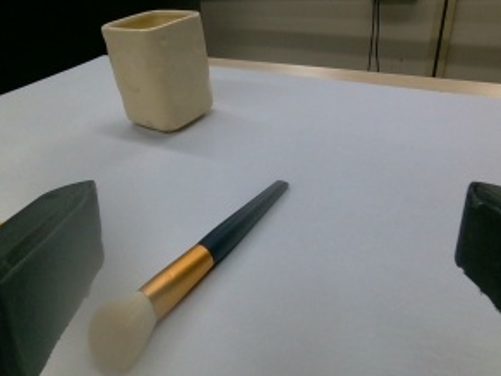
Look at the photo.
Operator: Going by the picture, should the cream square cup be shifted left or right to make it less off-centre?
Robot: right
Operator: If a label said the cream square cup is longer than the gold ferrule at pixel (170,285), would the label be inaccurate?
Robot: no
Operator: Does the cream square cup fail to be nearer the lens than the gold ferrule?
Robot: yes
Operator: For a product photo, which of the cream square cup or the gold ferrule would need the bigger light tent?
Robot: the cream square cup
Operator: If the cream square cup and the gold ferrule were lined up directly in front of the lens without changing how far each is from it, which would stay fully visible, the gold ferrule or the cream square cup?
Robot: the gold ferrule
